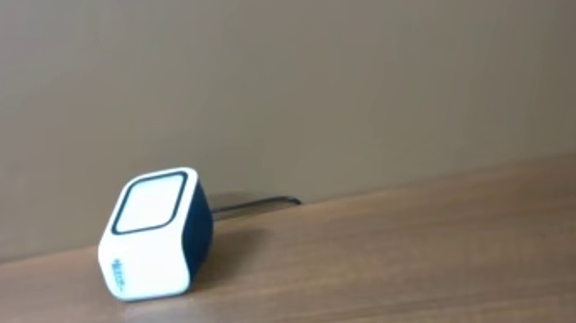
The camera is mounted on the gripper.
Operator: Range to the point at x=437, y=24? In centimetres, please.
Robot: ~55.0 centimetres
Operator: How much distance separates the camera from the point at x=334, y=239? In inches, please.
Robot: ~21.3 inches
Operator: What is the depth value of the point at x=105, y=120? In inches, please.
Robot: ~25.3 inches
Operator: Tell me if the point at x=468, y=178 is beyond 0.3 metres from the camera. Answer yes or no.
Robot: Yes
